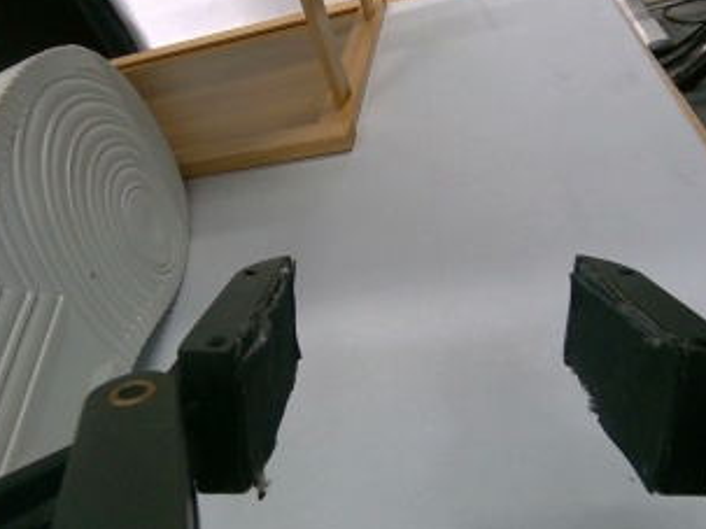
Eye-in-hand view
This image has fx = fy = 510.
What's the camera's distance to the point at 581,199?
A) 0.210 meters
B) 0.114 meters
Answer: A
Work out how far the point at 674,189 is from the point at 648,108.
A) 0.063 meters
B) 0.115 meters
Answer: A
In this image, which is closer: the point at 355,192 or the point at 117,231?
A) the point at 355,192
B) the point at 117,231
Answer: B
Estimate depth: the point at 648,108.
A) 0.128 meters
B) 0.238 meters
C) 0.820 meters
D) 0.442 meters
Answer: B
